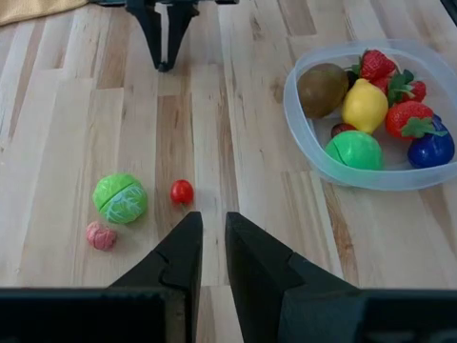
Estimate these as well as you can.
If I flick the green leafy ball sideways toward whichever left-or-right border of the image is closest, does it go right or left?
Answer:
left
Coming at the green leafy ball from the side opposite the gripper: is that from the right or left in the image?
Answer:
left
